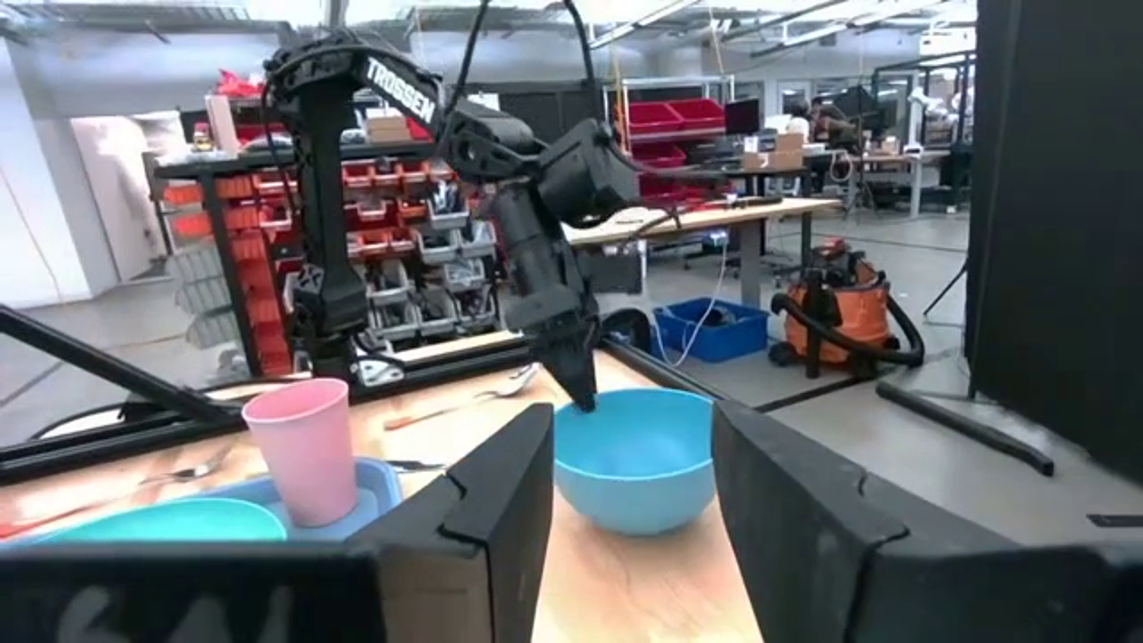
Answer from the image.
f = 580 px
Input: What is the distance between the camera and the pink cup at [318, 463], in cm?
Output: From the lens, the pink cup at [318, 463] is about 45.1 cm away.
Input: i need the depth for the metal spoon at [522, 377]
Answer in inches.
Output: The metal spoon at [522, 377] is at a depth of 29.3 in.
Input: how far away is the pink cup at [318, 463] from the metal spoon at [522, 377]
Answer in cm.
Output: Straight-line distance, the metal spoon at [522, 377] to the pink cup at [318, 463]: 32.6 cm.
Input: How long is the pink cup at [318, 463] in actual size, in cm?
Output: A ruler laid along the pink cup at [318, 463] would read about 11.6 cm.
